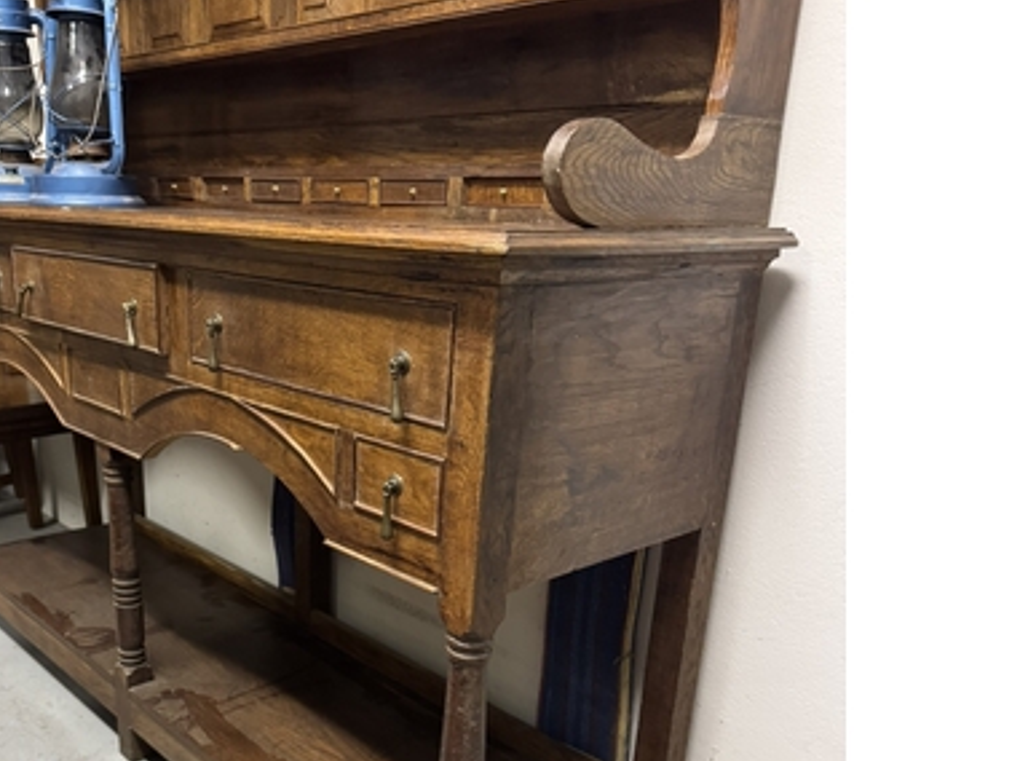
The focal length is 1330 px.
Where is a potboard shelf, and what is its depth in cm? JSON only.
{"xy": [311, 748], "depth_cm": 187.4}
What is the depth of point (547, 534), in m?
1.395
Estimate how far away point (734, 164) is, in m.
1.442
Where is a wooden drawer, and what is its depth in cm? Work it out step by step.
Pixel: (322, 341)
Opposite edges: (188, 314), (451, 368)
Span in pixels = sqrt((451 - 188)^2 + (368 - 314)^2) = 268 px
Physical span ≈ 29.2 cm
Distance = focal length * physical span / span in pixels = 1330 * 29.2 / 268 = 144.9 cm
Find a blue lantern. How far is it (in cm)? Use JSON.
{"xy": [84, 84], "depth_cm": 204.7}
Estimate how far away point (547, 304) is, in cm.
130.4
